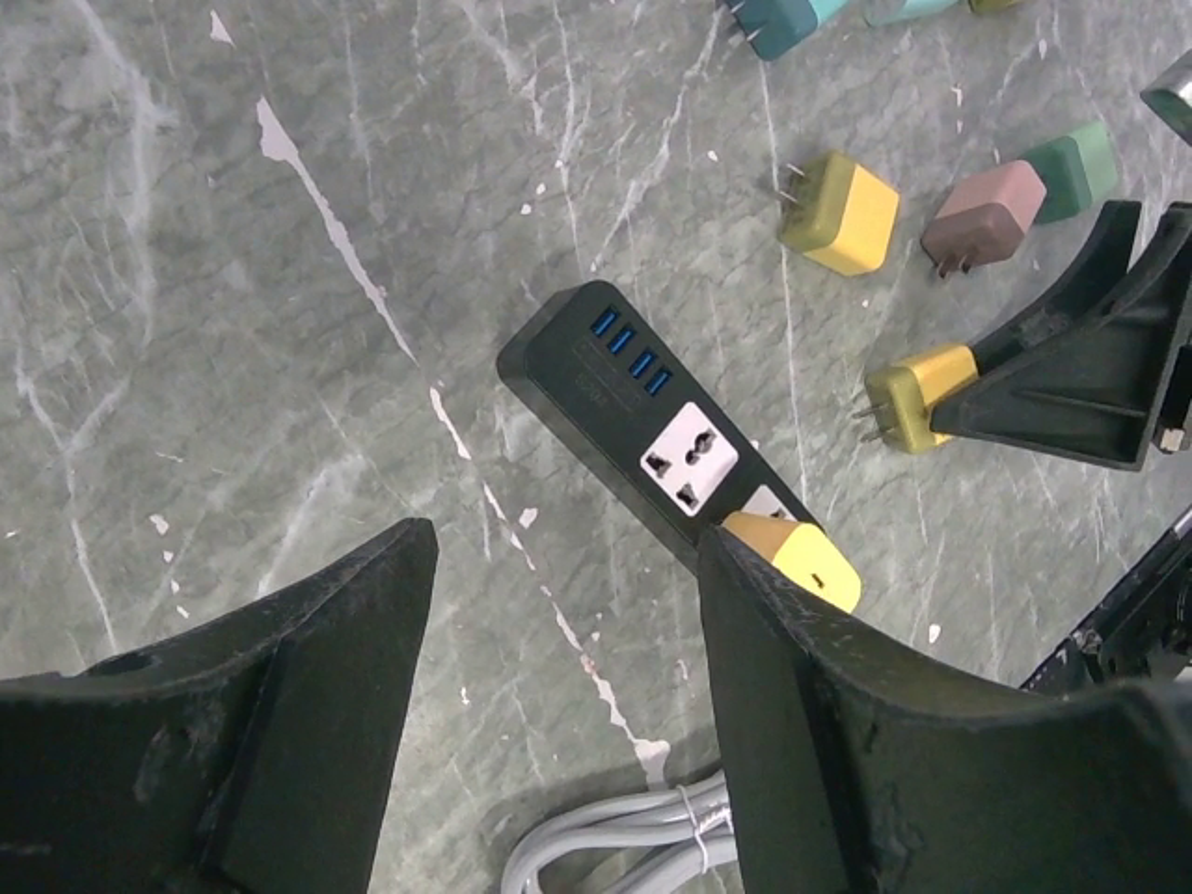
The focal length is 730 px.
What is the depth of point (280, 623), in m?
0.091
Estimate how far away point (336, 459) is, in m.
0.261
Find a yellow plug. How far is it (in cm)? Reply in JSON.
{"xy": [796, 548], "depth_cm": 26.0}
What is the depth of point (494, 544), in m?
0.288
